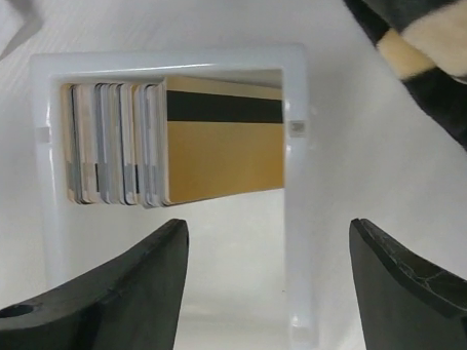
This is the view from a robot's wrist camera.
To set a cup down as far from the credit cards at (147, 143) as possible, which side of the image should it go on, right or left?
right
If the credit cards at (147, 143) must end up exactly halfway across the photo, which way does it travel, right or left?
right
